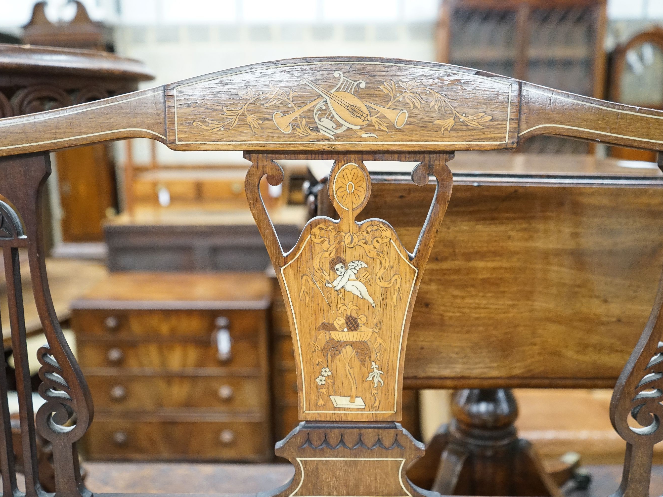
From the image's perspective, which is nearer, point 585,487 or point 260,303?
point 585,487

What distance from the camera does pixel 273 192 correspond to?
283 centimetres

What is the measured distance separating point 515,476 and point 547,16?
2.79m

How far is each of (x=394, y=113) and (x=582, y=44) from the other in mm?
3174

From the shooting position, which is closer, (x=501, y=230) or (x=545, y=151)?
(x=501, y=230)

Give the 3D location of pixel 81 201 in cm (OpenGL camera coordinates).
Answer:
(-159, 30, -359)

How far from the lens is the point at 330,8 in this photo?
3.69 meters

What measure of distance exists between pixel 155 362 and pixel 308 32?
7.75 feet

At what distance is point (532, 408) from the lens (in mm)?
2245

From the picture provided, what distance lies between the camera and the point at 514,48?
3188 mm

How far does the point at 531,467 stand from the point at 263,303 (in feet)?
4.67

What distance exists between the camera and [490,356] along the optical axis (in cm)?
89

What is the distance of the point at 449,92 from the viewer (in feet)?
1.62

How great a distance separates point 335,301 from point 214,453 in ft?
7.19

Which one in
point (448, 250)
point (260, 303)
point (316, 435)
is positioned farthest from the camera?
point (260, 303)

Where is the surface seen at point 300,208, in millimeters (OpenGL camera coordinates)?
(-165, 213, -2990)

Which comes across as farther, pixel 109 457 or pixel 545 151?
pixel 545 151

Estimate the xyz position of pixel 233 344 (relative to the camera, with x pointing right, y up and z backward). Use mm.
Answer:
(-416, -404, -2392)

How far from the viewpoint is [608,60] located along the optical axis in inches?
131

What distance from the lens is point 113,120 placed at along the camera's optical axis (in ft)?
1.65

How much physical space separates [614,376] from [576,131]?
55 cm

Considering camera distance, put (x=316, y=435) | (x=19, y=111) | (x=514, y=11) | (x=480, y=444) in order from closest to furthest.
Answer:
(x=316, y=435)
(x=19, y=111)
(x=480, y=444)
(x=514, y=11)

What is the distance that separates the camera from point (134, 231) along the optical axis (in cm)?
278
